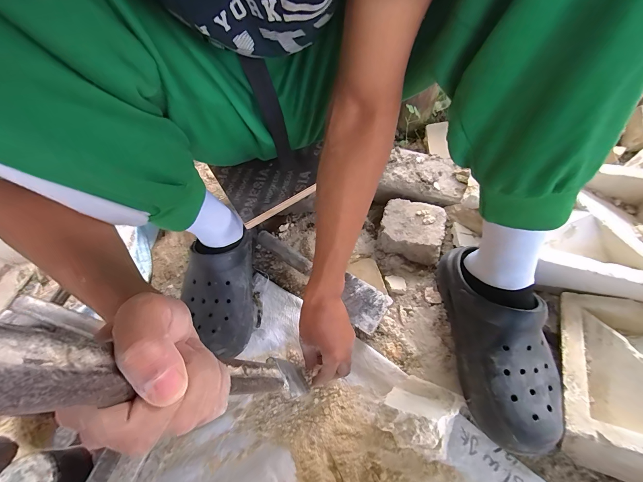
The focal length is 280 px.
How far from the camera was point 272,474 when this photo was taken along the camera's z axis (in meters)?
0.37

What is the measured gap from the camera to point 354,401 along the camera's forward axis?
1.367 ft

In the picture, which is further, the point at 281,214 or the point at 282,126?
the point at 281,214

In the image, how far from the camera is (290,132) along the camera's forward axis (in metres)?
0.42

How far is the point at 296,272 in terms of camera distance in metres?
0.53

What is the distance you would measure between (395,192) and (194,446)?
0.51 metres

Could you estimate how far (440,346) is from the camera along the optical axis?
43.1 centimetres

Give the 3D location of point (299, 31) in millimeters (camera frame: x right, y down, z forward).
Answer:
(-17, -161, 219)

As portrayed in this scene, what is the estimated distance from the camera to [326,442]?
390 mm

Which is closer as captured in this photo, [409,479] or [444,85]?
[444,85]

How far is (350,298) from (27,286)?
0.59m

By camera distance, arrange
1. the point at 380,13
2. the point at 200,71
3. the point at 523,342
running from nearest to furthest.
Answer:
the point at 380,13 → the point at 200,71 → the point at 523,342

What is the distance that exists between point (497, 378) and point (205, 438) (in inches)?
15.58

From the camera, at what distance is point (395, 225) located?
0.51 meters

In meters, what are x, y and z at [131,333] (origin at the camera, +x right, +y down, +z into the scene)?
(-0.093, 0.045, 0.139)

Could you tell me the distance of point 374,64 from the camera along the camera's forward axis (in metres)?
0.23

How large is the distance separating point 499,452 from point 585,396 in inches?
4.81

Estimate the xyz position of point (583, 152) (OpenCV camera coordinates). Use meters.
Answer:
(0.197, -0.066, 0.214)

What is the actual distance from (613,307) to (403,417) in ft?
1.10

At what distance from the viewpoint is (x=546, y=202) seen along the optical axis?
262mm

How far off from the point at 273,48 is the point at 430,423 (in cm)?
41.7

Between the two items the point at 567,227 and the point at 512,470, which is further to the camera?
the point at 567,227

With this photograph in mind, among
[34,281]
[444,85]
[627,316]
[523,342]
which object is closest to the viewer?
[444,85]
